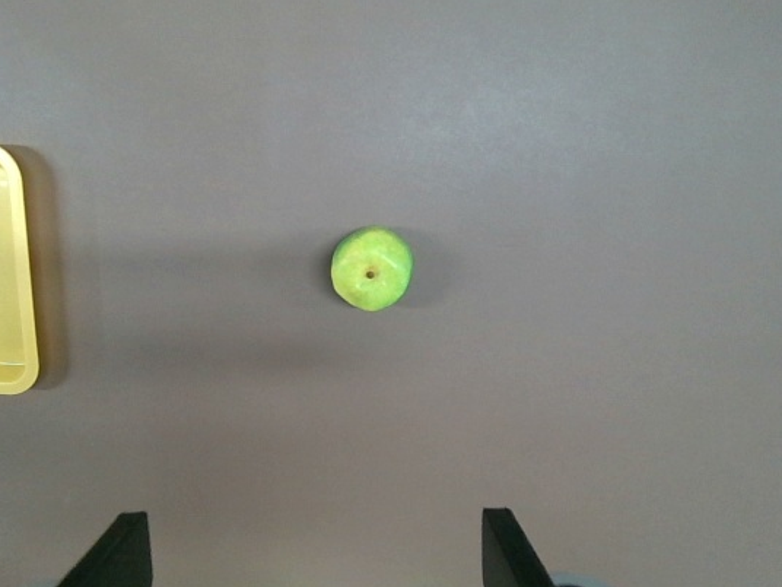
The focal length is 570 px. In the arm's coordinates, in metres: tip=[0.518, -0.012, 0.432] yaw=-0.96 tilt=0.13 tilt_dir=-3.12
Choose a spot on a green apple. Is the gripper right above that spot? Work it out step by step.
Green apple: pixel (371, 265)
Where the gripper would land: (367, 289)
Offset right in the image ≈ 0.003 m
Offset up in the image ≈ 0.024 m
Image right, in the arm's axes = (cos(yaw), sin(yaw)) = (cos(-0.96), sin(-0.96)) = (0.574, -0.819)
Image up, in the arm's axes = (-sin(yaw), cos(yaw)) = (0.819, 0.574)
Move = offset right * image right + offset up * image up = 0.003 * (0.574, -0.819) + 0.024 * (0.819, 0.574) = (0.021, 0.011) m
Target = tip + move = (0.518, -0.012) + (0.021, 0.011) = (0.539, -0.001) m
Distance to move = sqrt(0.021^2 + 0.011^2) = 0.024 m
Lined up (within 0.02 m)? 0.024 >= 0.02, so no
